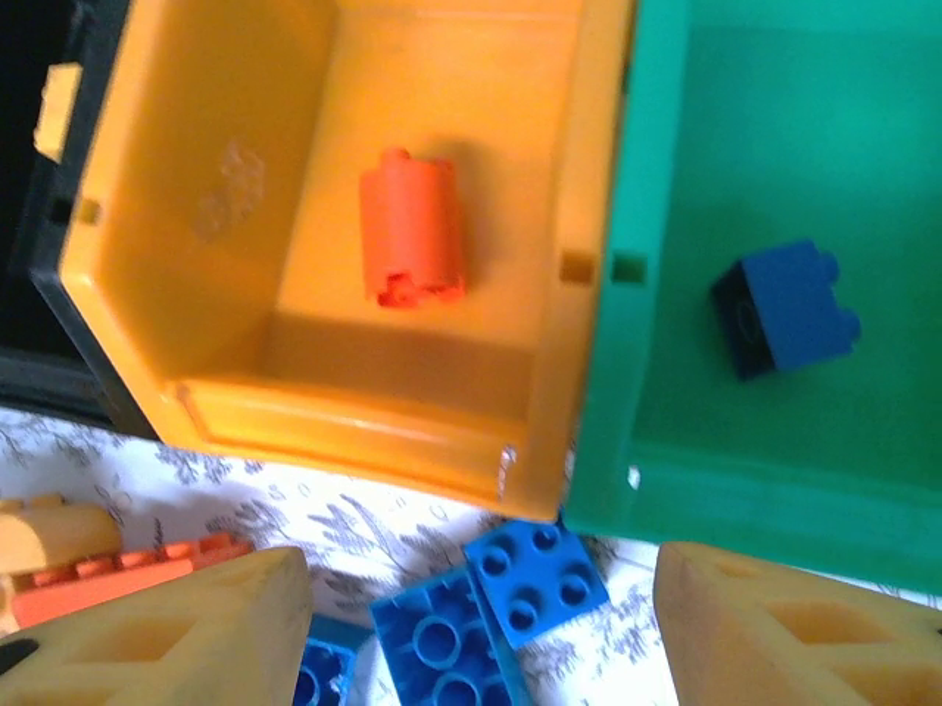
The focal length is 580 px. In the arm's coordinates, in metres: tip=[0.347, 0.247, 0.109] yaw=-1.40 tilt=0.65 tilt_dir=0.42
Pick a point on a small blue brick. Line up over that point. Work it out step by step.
Small blue brick: at (537, 574)
Where the gripper would land: (524, 527)
Offset right in the image ≈ 0.002 m
Offset up in the image ≈ -0.013 m
Image right, in the arm's axes = (cos(yaw), sin(yaw)) = (cos(-1.40), sin(-1.40)) = (0.170, -0.985)
Image up, in the arm's axes = (-sin(yaw), cos(yaw)) = (0.985, 0.170)
Move = offset right × image right + offset up × image up = 0.002 × (0.170, -0.985) + (-0.013) × (0.985, 0.170) = (-0.012, -0.004) m
New position = tip + move = (0.347, 0.247) + (-0.012, -0.004) = (0.335, 0.243) m
Distance to move = √((-0.012)² + (-0.004)²) = 0.013 m
Lined up before moving (within 0.02 m)? 0.013 < 0.02, so yes
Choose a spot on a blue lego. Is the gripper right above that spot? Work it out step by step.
Blue lego: at (783, 322)
Where the gripper would land: (524, 527)
Offset right in the image ≈ 0.069 m
Offset up in the image ≈ 0.051 m
Image right, in the arm's axes = (cos(yaw), sin(yaw)) = (cos(-1.40), sin(-1.40)) = (0.170, -0.985)
Image up, in the arm's axes = (-sin(yaw), cos(yaw)) = (0.985, 0.170)
Move = offset right × image right + offset up × image up = 0.069 × (0.170, -0.985) + 0.051 × (0.985, 0.170) = (0.062, -0.059) m
New position = tip + move = (0.347, 0.247) + (0.062, -0.059) = (0.409, 0.188) m
Distance to move = √(0.062² + (-0.059)²) = 0.086 m
Lined up (within 0.02 m)? 0.086 ≥ 0.02, so no
